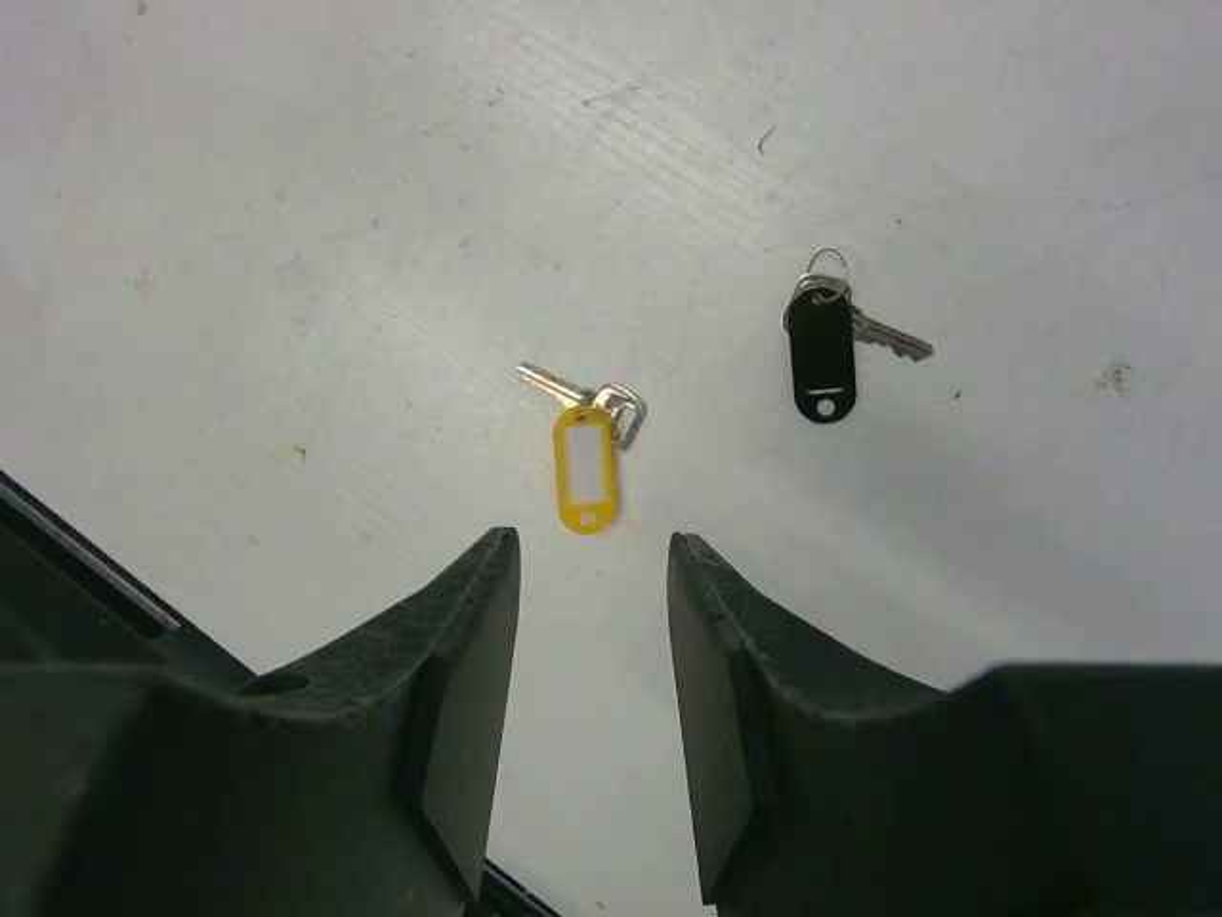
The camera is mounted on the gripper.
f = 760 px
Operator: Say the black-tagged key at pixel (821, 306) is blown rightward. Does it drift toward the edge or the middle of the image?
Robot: the edge
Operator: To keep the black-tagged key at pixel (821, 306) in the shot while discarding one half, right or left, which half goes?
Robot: left
